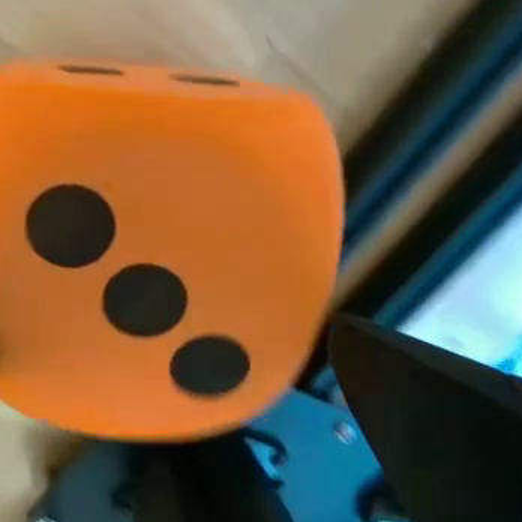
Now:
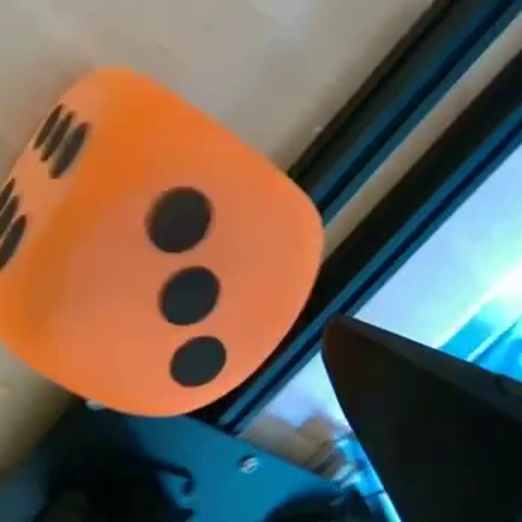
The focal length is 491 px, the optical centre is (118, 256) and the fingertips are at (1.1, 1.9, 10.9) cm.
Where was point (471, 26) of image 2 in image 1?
out of view
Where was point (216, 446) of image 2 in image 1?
[306, 411]
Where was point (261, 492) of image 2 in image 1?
[350, 465]
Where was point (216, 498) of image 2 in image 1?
[306, 469]
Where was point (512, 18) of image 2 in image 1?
out of view
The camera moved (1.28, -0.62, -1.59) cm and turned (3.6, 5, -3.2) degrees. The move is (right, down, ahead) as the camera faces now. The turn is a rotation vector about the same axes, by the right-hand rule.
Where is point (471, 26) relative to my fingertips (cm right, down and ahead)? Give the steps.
Same point in image 1: out of view, so can't triangulate
Estimated depth ≈ 19.5 cm
Right of the camera ≈ 14.2 cm
Down from the camera ≈ -9.3 cm
Offset = (right, down, depth) − fingertips = (14.2, -9.3, 19.5) − (1.1, 1.9, 10.9) = (13.1, -11.2, 8.6) cm
Between the fingers? no
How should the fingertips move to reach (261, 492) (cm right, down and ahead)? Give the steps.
Same point in image 1: (350, 465)
Lens distortion: small
Corrected for the turn = (350, 465) rotated by (-3.6, -5, 3.2) degrees = (293, 506)
Disparity in x = 293 − 261 = 32 px
Pixels from centre = 293 − 118 = 175 px
Depth = (focal length × move right − pixels from centre × move ahead) ÷ disparity = (491 × 1.28 − 175 × (-1.59)) ÷ 32 = (628.48 − (-278.25)) ÷ 32 = 906.73 ÷ 32 = 28.3 cm
Right of the camera ≈ 8.3 cm
Down from the camera ≈ 13.8 cm
Offset = (right, down, depth) − fingertips = (8.3, 13.8, 28.3) − (1.1, 1.9, 10.9) = (7.2, 11.9, 17.4) cm
Between the fingers? no
